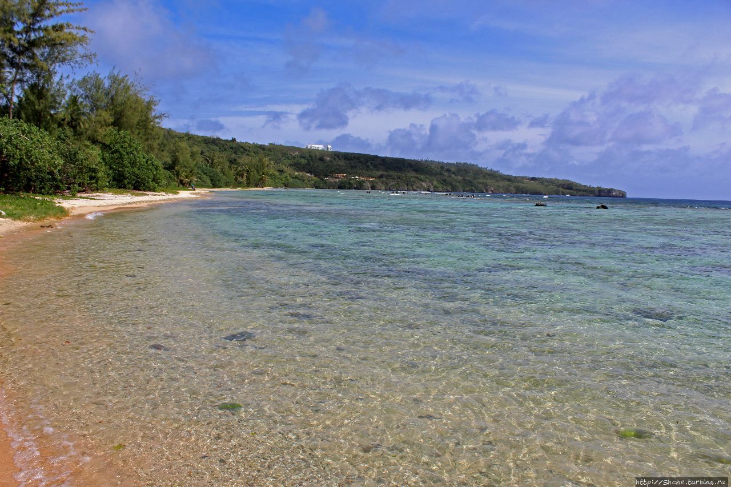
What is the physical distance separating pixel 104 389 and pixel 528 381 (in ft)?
15.6

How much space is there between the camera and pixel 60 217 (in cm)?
2334

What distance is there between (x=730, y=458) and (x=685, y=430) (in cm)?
46

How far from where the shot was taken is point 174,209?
36719 millimetres

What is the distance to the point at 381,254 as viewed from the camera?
1516 centimetres

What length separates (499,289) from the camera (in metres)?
10.1

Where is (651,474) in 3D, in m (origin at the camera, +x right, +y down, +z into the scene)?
(2.36, 1.91, 3.73)

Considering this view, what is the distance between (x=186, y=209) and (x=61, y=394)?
34236mm

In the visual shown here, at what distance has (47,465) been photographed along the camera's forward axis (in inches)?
140

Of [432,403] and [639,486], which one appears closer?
[639,486]

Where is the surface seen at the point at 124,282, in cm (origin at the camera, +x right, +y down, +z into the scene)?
(-521, 85, 980)

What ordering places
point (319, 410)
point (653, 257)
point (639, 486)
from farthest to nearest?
1. point (653, 257)
2. point (319, 410)
3. point (639, 486)

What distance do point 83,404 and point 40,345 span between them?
2.05m

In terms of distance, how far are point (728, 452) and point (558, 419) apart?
1393 mm

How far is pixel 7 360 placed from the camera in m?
5.42

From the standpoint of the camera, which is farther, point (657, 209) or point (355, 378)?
point (657, 209)

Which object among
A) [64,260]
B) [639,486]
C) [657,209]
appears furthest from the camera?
[657,209]

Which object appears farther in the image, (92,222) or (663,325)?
(92,222)

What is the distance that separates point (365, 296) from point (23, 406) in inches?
233

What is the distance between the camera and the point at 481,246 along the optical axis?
17.9 m

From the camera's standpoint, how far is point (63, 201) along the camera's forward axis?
29.5 m

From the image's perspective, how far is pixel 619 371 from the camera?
226 inches

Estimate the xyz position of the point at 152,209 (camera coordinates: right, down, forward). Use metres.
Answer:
(-16.83, -2.70, 35.75)
